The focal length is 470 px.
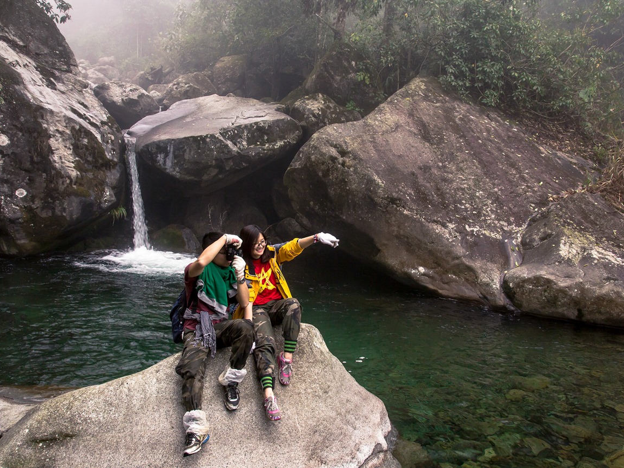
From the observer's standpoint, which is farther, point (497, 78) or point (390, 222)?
point (497, 78)

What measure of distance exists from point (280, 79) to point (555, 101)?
35.2 ft

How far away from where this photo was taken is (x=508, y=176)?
951 centimetres

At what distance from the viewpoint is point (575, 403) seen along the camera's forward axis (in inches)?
180

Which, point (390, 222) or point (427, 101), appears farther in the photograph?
point (427, 101)

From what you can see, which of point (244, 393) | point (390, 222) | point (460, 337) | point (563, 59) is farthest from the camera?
point (563, 59)

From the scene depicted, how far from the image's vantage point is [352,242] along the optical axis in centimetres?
940

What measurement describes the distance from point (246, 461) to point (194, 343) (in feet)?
3.06

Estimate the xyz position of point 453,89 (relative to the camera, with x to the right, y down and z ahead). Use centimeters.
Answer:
(353, -361, 1169)

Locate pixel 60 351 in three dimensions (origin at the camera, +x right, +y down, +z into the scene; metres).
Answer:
(-3.06, 1.43, 5.69)

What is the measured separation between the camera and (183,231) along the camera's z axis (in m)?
12.7

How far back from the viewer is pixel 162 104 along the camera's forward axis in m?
19.2

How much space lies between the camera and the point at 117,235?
12183mm

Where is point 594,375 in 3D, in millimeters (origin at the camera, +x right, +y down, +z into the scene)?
(3204, 1602, 5290)

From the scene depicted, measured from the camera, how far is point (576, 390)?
192 inches

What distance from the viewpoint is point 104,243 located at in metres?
11.8

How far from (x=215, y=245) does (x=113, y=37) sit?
42.7 metres

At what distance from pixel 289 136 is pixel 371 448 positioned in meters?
9.93

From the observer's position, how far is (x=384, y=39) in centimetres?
1417

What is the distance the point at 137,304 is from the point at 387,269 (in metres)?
4.46

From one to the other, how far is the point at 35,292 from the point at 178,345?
3466mm

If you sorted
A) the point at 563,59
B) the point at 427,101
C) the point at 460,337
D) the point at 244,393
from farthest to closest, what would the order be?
the point at 563,59, the point at 427,101, the point at 460,337, the point at 244,393
